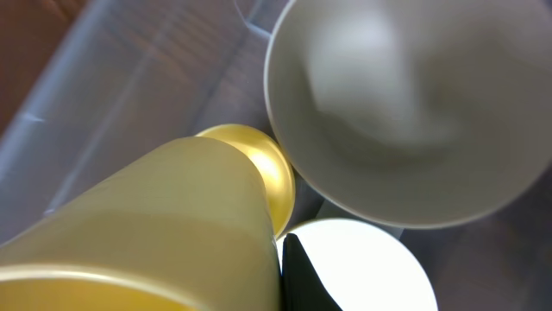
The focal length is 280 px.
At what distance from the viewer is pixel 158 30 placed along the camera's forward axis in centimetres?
27.7

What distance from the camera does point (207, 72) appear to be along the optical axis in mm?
270

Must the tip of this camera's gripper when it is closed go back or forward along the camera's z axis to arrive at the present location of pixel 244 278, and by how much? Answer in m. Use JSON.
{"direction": "back", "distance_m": 0.032}

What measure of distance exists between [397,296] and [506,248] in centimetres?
12.7

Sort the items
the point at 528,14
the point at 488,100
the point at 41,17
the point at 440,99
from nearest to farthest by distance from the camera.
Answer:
the point at 528,14 → the point at 488,100 → the point at 440,99 → the point at 41,17

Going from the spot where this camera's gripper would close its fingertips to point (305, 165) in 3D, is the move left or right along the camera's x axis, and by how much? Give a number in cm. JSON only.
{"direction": "right", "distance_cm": 1.9}

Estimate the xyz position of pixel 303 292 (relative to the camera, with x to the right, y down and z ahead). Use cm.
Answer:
(0.6, 2.9, 5.8)

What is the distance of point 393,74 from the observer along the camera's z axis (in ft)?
0.737

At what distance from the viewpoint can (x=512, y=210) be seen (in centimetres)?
24.0

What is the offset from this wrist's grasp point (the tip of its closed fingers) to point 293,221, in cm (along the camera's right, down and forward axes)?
(1.8, 2.4, 15.0)

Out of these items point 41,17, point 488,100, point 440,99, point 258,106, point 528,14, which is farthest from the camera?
point 41,17

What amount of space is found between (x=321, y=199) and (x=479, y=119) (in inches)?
5.11

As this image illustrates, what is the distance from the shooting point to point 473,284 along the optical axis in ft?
0.774

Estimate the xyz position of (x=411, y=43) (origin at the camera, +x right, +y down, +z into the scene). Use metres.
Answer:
(0.103, -0.082, 0.207)

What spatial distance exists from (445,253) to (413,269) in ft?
0.268

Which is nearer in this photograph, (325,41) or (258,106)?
(325,41)

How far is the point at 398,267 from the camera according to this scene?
0.612 ft

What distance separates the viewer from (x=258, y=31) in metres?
0.270

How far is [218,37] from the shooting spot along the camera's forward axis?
0.272 metres

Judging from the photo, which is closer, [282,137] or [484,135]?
[282,137]

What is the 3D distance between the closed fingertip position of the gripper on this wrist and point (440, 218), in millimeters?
108

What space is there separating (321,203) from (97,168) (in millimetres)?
214

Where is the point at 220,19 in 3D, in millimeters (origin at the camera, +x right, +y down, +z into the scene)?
(-52, -133, 274)

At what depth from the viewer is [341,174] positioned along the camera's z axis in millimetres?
197

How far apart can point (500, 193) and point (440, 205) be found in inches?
1.18

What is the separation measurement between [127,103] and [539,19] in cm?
31.4
